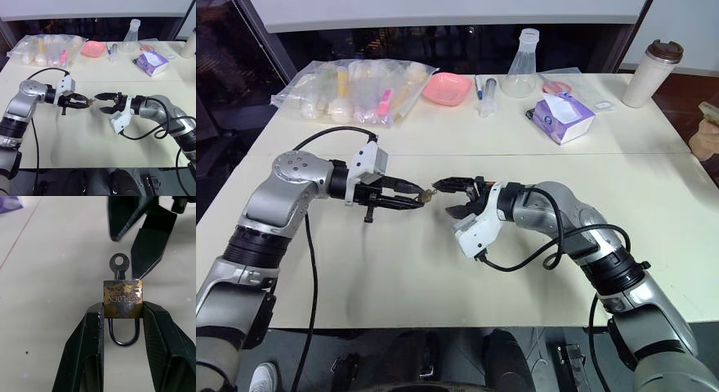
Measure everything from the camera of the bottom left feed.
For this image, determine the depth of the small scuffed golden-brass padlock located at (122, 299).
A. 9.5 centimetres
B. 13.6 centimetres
A.
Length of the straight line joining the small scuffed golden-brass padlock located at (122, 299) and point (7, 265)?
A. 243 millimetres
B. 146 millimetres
A.
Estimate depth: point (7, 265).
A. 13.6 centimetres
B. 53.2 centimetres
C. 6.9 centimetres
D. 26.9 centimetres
D.
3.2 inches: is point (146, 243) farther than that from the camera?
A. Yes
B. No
A.
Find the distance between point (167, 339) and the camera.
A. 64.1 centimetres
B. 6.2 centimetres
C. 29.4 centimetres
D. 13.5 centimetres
B.
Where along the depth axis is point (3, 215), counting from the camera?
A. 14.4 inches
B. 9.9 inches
A.
